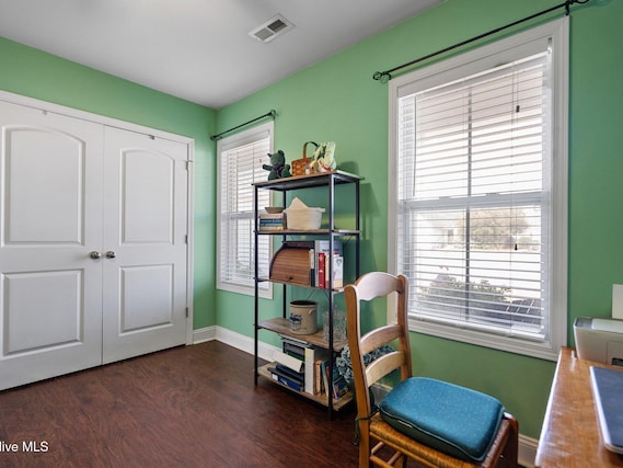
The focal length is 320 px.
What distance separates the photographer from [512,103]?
1.72 m

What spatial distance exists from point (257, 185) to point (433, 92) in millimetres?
1362

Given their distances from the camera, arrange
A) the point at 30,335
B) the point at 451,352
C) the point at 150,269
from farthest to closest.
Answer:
the point at 150,269 → the point at 30,335 → the point at 451,352

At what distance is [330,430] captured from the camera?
6.19 feet

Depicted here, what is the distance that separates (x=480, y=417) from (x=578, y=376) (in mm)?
344

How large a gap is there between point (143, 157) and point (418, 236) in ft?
8.24

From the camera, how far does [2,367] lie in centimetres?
222

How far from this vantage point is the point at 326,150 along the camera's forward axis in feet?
7.09

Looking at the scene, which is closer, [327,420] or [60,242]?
[327,420]

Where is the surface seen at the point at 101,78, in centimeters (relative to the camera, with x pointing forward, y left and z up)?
(270, 180, 133)

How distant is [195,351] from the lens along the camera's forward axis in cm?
312

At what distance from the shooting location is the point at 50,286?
7.96 ft

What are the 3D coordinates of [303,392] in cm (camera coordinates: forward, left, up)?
(215, 5, -105)

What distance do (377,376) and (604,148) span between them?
1406 millimetres

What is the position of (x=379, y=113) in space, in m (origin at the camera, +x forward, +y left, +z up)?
(2.20, -0.45, 0.81)

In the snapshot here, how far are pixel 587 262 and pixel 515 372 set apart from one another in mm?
631

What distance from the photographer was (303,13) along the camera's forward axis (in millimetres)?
2011

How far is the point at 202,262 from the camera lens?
11.3 feet

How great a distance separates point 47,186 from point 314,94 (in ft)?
7.18

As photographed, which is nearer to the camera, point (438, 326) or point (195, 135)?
point (438, 326)

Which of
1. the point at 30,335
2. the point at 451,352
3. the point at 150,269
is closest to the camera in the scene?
the point at 451,352

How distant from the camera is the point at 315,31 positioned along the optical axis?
2.19 meters

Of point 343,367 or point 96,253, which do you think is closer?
point 343,367
